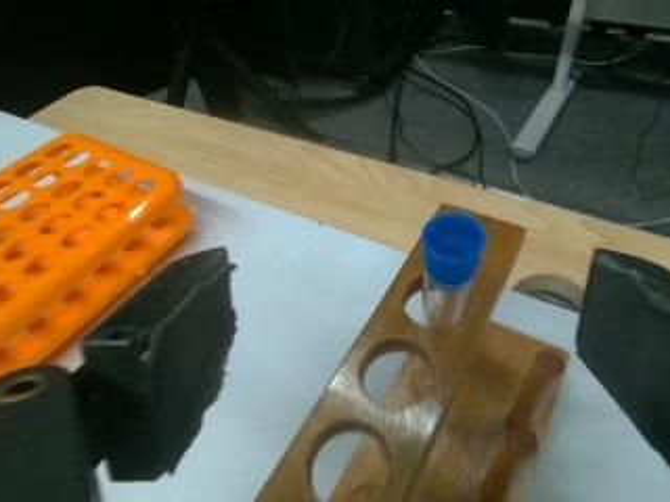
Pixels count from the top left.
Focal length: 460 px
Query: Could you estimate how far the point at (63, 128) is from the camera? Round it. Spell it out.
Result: Forty-eight centimetres
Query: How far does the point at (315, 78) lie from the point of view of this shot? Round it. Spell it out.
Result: One hundred fifty-three centimetres
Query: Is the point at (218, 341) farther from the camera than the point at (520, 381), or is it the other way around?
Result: The point at (520, 381)
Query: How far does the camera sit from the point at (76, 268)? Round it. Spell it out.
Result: Twenty-five centimetres
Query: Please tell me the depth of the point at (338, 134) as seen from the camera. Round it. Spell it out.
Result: One hundred fifty centimetres
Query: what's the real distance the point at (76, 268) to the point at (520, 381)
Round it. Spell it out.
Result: Twenty-three centimetres
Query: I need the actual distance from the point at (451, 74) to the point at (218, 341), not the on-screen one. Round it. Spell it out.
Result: One hundred seventy-six centimetres
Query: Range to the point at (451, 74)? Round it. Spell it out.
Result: One hundred sixty-five centimetres
